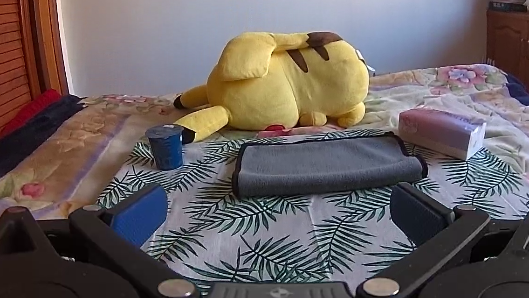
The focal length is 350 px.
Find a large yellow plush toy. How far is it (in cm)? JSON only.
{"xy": [266, 80], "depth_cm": 75.3}
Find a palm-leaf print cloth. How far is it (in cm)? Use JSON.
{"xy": [214, 236], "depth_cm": 38.2}
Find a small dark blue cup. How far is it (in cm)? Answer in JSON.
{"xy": [165, 139], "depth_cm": 54.8}
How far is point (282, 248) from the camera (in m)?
0.37
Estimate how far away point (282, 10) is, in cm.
172.0
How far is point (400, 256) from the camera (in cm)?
33.8
